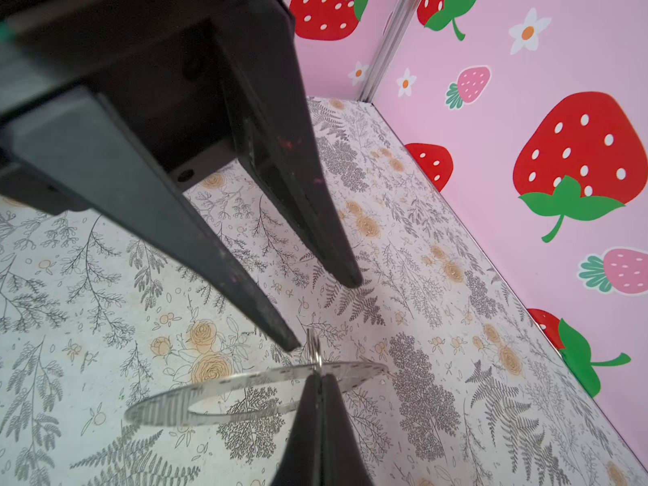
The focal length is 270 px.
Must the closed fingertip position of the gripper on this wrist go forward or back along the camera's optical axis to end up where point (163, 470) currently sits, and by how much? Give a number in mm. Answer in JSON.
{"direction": "forward", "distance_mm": 135}

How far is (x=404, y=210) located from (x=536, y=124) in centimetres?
26.2

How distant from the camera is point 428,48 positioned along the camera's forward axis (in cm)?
62.2

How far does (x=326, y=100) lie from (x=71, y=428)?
693 millimetres

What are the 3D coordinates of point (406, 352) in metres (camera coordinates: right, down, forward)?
(0.110, 0.137, 0.370)

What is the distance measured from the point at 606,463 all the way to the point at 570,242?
298 mm

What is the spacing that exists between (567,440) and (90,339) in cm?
59.8

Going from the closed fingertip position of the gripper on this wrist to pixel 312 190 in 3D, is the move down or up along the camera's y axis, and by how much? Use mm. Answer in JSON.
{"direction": "up", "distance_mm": 63}

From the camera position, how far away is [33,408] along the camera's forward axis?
22.3 cm

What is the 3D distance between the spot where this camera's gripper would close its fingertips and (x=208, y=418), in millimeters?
217

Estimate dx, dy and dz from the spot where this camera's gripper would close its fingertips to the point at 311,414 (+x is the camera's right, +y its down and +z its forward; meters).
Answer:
(-0.002, -0.005, -0.021)

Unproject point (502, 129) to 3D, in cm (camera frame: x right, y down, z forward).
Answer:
(34.6, -20.7, 52.7)

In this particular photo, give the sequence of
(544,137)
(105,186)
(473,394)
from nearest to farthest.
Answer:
(105,186), (473,394), (544,137)

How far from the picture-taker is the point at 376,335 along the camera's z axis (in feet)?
1.210

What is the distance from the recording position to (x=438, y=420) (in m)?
0.335

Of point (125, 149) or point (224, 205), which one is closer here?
point (125, 149)

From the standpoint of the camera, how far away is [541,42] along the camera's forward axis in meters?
0.456

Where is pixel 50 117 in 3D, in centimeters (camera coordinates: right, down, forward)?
(-5.6, -2.4, 5.5)

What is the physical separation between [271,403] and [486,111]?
2.014 feet

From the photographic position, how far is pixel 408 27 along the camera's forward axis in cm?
65.7

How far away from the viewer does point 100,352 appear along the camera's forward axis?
25.7cm

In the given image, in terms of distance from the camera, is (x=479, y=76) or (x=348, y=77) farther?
(x=348, y=77)

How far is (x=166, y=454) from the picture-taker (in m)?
0.236

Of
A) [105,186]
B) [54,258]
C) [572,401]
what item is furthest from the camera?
[572,401]

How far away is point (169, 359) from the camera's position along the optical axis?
0.273m

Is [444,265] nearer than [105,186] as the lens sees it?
No

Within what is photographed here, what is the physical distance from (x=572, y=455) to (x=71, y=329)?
2.017 feet
